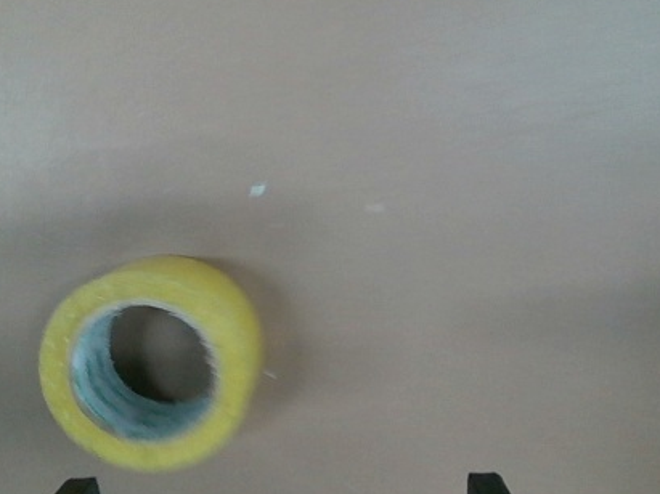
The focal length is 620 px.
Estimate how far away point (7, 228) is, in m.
0.354
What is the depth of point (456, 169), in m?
0.332
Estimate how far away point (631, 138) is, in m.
0.322
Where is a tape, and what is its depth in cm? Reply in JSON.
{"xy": [138, 433], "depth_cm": 32.2}
